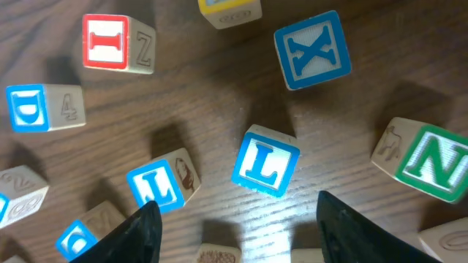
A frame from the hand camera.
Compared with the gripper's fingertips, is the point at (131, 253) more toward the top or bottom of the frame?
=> The point at (131, 253) is nearer the bottom of the frame than the gripper's fingertips.
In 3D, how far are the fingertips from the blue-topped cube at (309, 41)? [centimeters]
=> Distance is 8.8 cm.
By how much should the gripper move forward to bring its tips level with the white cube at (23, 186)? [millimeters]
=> 73 mm or so.
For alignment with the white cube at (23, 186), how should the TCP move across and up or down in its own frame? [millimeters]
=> You'd move 159 mm to the left and 43 mm down.
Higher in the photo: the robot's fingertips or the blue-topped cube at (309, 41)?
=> The blue-topped cube at (309, 41) is higher in the photo.
